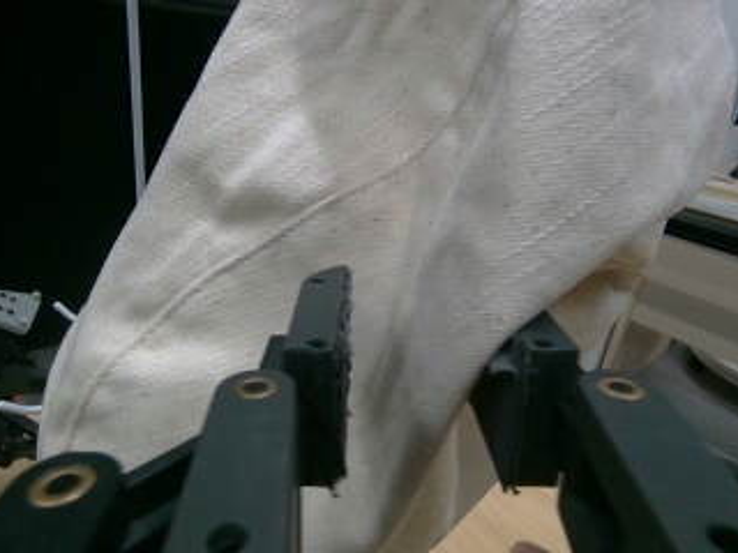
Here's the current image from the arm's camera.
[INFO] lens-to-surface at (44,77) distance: 0.883 meters.
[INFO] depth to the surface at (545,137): 0.093 meters.
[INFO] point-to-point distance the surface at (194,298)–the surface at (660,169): 0.136 meters.
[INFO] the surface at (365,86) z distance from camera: 0.162 meters.
